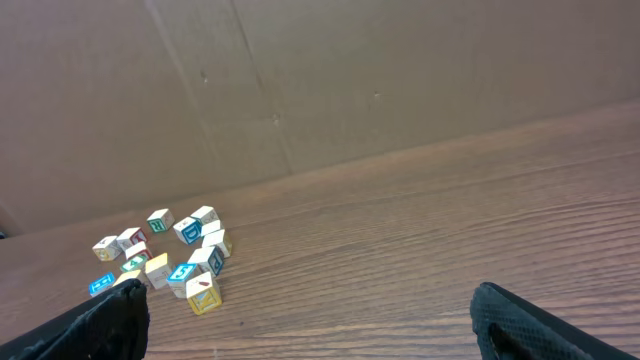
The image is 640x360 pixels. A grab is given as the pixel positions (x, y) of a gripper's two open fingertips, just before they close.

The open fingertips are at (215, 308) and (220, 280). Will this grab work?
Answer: Yes

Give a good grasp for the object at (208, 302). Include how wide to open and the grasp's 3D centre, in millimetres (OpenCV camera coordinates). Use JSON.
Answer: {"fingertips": [[184, 312], [228, 285]], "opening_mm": 56, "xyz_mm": [-130, 142, 383]}

